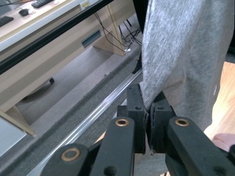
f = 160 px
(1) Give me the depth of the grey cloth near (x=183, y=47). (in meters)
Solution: It's 0.086 m away.
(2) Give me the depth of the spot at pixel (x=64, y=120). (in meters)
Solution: It's 1.360 m away.
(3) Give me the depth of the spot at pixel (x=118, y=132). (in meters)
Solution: It's 0.067 m away.
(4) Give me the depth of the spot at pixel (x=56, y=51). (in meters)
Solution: It's 1.246 m away.
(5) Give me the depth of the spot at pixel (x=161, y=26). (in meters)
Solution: It's 0.085 m away.
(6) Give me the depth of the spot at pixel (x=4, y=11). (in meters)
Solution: It's 1.384 m away.
